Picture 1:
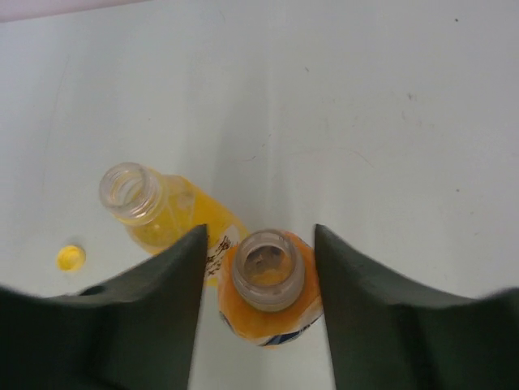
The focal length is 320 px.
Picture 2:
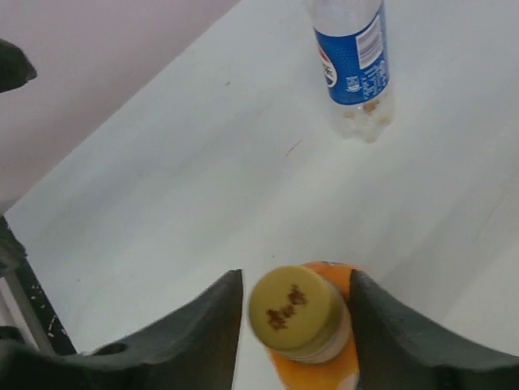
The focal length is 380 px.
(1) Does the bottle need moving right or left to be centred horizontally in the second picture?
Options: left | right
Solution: left
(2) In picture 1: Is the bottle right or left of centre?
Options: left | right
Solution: left
